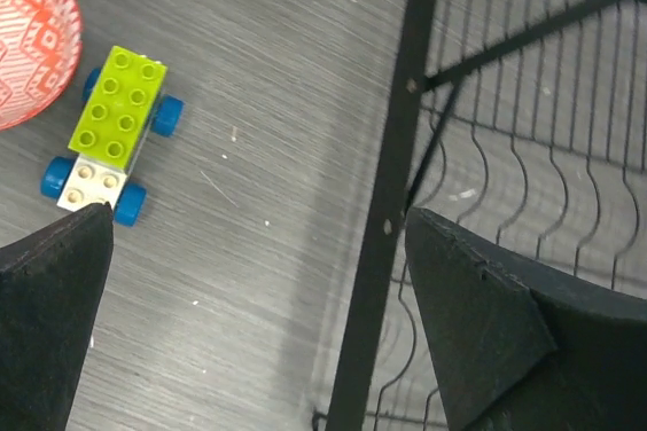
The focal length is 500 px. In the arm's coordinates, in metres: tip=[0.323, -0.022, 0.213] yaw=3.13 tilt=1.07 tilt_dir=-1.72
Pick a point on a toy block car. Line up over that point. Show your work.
Toy block car: at (112, 127)
Spot straight below the gripper: (191, 235)
Error right in the picture ≈ -0.051 m
Error up in the picture ≈ 0.056 m
Picture right, in the arm's axes = (cos(yaw), sin(yaw)) = (cos(3.13), sin(3.13)) = (-1.000, 0.012)
Picture up, in the arm's axes = (-sin(yaw), cos(yaw)) = (-0.012, -1.000)
Move = error right × picture right + error up × picture up = -0.051 × (-1.000, 0.012) + 0.056 × (-0.012, -1.000) = (0.050, -0.057) m
New position = tip + move = (0.323, -0.022) + (0.050, -0.057) = (0.373, -0.079) m
Length of the move = √(0.050² + (-0.057)²) = 0.076 m
Lined up before moving (within 0.02 m)? 0.076 ≥ 0.02, so no
